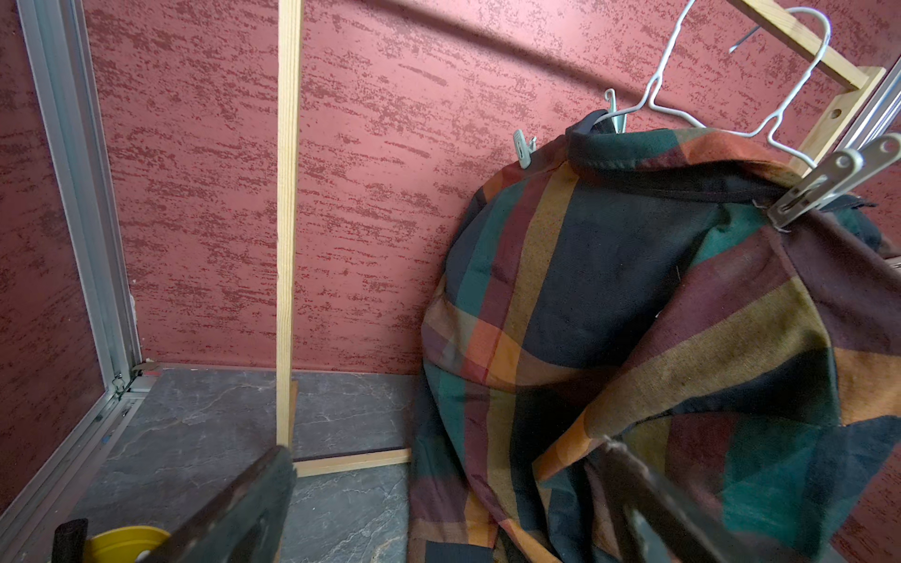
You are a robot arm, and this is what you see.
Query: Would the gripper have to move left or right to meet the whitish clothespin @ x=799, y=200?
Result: Right
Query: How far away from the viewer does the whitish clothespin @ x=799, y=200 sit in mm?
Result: 162 mm
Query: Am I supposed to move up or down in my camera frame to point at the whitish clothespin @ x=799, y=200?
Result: Up
